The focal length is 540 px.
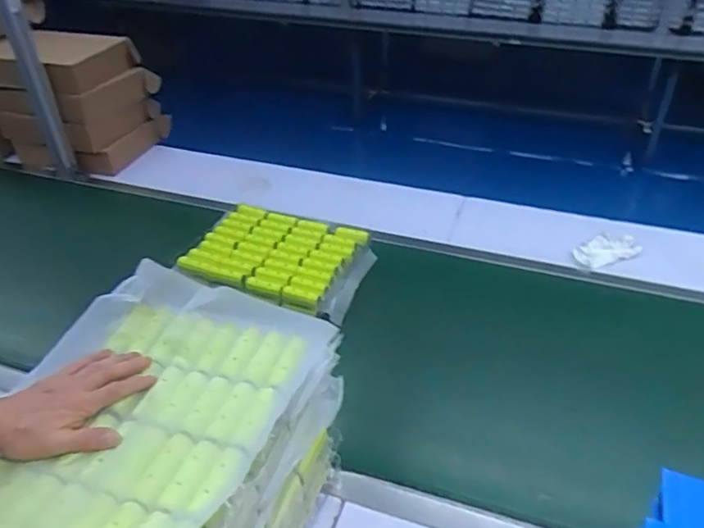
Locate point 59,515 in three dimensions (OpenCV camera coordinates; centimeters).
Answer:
(-26.9, 23.1, 51.5)

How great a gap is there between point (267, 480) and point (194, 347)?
188 millimetres

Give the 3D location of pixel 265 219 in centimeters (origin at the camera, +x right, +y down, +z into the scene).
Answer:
(-20.4, -10.5, 129.2)

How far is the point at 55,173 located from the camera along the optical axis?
1662 mm

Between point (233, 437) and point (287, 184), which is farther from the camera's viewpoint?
point (287, 184)

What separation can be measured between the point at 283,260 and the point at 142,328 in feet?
1.56

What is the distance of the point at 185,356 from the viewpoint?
26.90 inches

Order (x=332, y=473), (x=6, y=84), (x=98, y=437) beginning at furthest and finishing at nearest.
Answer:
(x=6, y=84), (x=332, y=473), (x=98, y=437)

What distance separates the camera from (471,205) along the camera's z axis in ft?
4.94

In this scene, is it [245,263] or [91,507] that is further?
[245,263]

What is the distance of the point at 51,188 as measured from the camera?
168.9 centimetres

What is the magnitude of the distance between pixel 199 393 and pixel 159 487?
11.7 centimetres

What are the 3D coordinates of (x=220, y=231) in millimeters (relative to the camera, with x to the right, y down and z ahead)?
(-301, -74, 1262)

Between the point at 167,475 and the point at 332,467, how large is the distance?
343 millimetres

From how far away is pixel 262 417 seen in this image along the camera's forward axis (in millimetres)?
588

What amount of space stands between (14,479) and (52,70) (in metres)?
1.34

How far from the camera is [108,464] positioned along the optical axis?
0.56 metres

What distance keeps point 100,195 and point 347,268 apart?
0.92m

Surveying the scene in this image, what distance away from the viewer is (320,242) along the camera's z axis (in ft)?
3.97

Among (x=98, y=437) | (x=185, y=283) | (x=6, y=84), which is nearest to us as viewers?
(x=98, y=437)

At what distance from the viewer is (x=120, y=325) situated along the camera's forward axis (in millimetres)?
714

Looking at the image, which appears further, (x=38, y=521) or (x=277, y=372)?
(x=277, y=372)

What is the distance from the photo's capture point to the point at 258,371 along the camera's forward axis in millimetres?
639
